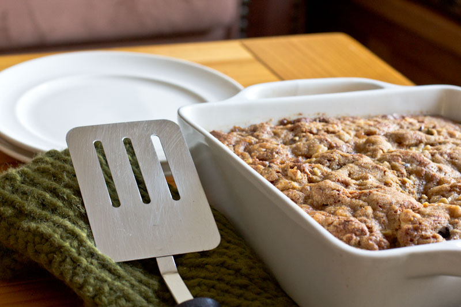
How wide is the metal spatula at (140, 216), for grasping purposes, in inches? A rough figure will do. Roughly 3 inches
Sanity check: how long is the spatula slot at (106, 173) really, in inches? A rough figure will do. Roughly 2 inches
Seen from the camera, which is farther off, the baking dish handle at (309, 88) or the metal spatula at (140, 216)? The baking dish handle
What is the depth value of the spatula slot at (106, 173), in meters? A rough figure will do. Roughly 0.52 meters
